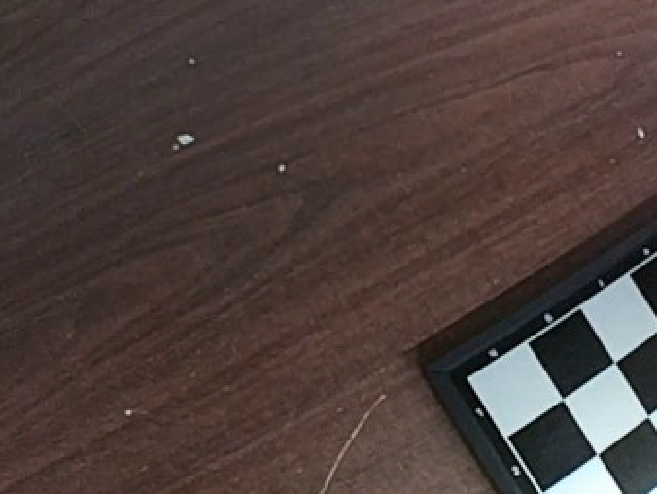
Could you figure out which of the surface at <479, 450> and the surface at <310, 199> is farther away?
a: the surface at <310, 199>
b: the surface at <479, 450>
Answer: a: the surface at <310, 199>
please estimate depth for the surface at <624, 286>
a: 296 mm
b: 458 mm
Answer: a: 296 mm
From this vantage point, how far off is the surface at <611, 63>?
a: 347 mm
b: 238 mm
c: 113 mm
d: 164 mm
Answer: a: 347 mm
